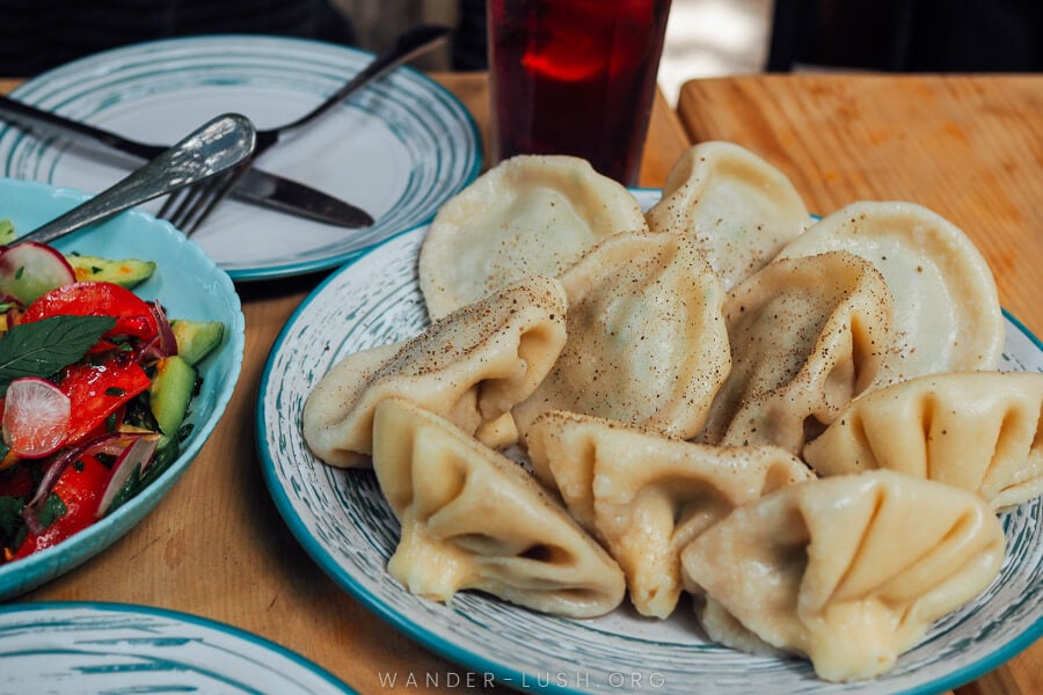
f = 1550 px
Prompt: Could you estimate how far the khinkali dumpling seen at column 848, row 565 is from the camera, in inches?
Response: From the viewpoint of this photo, the khinkali dumpling seen at column 848, row 565 is 15.5 in away.

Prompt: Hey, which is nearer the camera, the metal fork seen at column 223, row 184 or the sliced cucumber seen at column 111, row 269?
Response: Comparing the metal fork seen at column 223, row 184 and the sliced cucumber seen at column 111, row 269, the smaller distance from the camera belongs to the sliced cucumber.

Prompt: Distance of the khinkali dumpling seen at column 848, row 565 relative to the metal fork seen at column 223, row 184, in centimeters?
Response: The Euclidean distance from the metal fork seen at column 223, row 184 to the khinkali dumpling seen at column 848, row 565 measures 29.8 cm.

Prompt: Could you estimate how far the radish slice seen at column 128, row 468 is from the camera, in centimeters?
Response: The radish slice seen at column 128, row 468 appears at a camera distance of 42.9 cm.

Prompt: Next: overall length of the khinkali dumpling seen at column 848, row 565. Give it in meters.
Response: In the real world, the longest dimension of the khinkali dumpling seen at column 848, row 565 is about 0.081 m.

